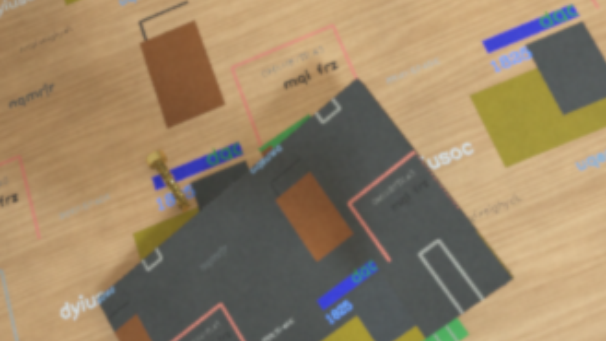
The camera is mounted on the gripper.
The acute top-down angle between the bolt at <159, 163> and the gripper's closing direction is 57°.
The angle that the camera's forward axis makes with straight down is 18°.
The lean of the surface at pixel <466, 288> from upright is 74°.
